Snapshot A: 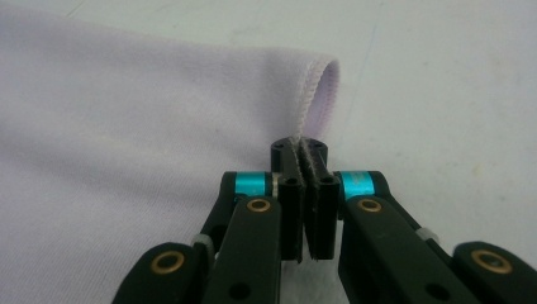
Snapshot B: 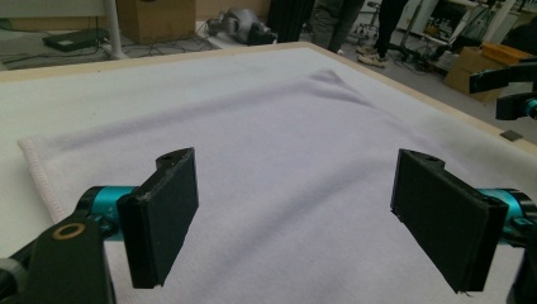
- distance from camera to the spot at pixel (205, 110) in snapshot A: 0.14 meters
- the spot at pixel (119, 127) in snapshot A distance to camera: 0.14 meters
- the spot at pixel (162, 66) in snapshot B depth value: 0.37 meters
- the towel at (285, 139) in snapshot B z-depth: 0.29 meters
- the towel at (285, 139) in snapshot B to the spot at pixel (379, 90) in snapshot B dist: 0.25 meters
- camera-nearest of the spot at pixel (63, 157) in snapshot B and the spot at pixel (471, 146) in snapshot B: the spot at pixel (63, 157) in snapshot B
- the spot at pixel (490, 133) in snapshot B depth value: 0.44 meters
